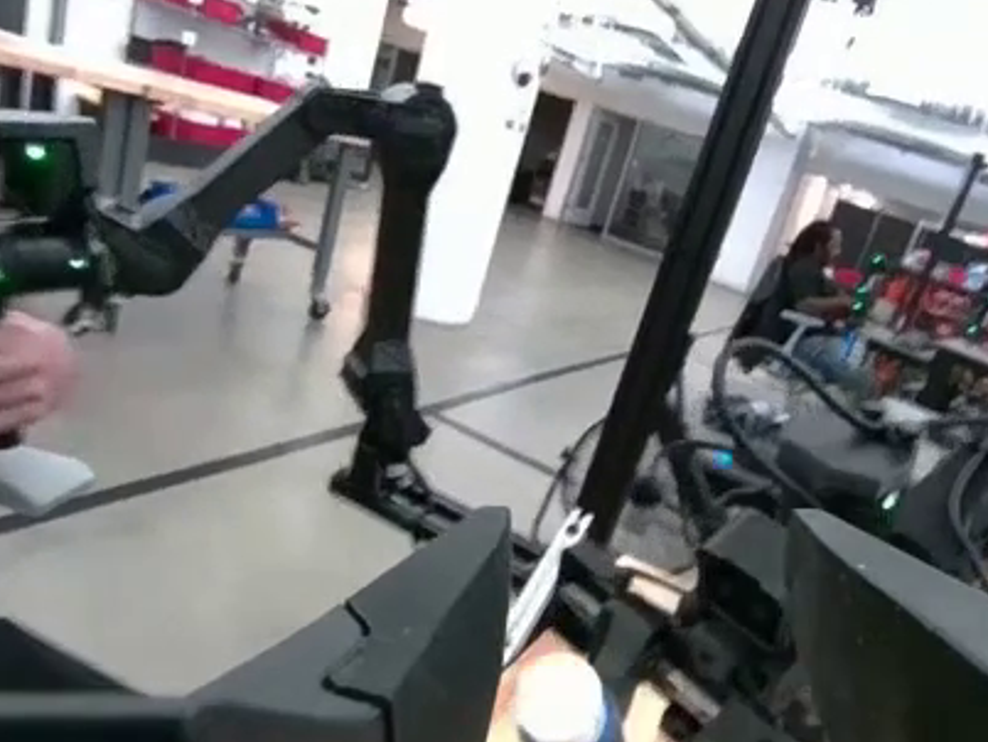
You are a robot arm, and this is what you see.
how much do we shift the wrist sideways to center the fingers on the white-capped bottle located at x=564, y=733
In inches, please.
=> left by 0.6 in
What's the approach-axis offset to the white-capped bottle located at x=564, y=733 from the fingertips? In inches, please.
=> 3.8 in
